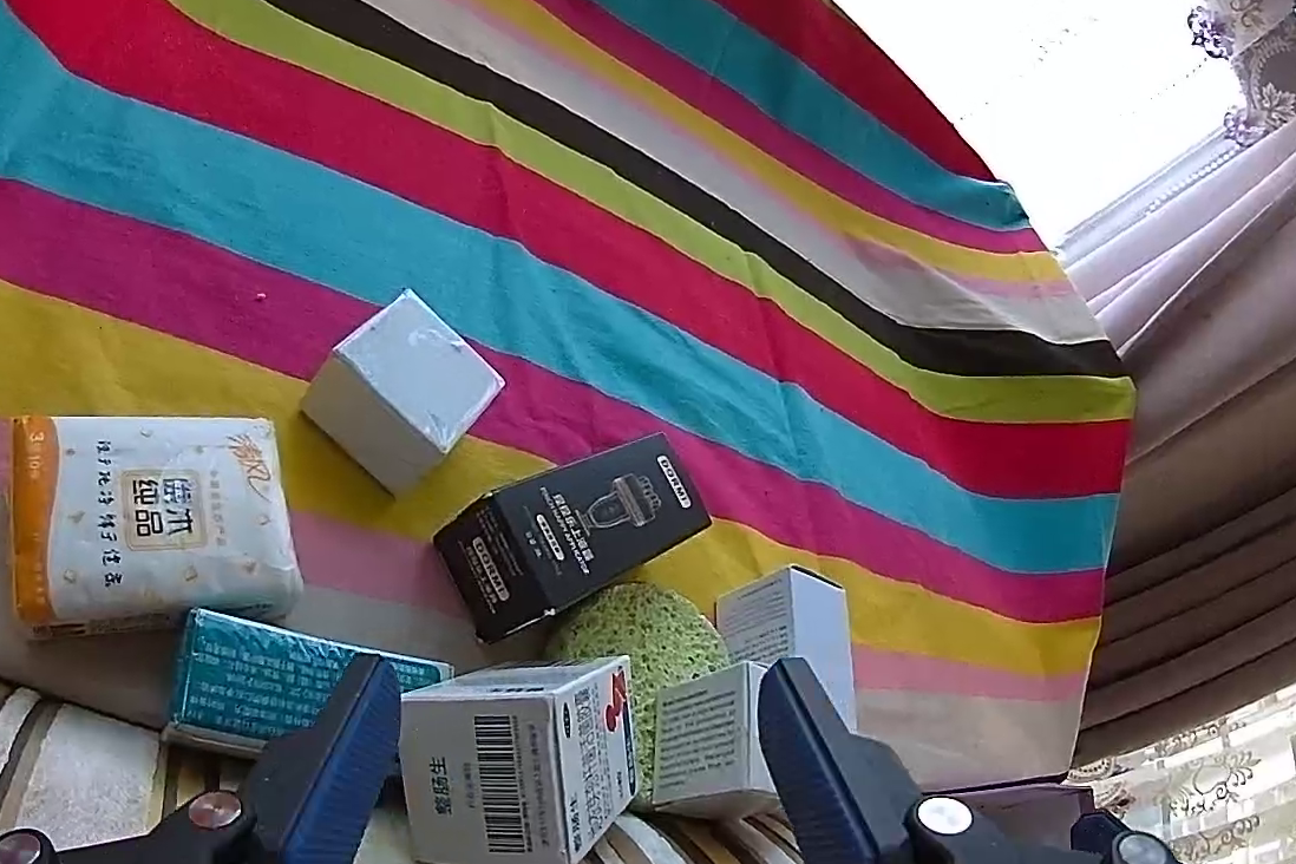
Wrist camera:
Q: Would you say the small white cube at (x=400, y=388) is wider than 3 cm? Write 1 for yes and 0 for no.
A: 1
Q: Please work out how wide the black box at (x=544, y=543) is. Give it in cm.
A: Width-wise, the black box at (x=544, y=543) comes in at 3.8 cm.
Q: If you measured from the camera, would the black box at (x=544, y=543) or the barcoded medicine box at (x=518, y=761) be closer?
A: In the comparison between the black box at (x=544, y=543) and the barcoded medicine box at (x=518, y=761), the closer to the camera is the barcoded medicine box.
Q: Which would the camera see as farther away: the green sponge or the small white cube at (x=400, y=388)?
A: Of the two, the green sponge and the small white cube at (x=400, y=388), the farther is the green sponge.
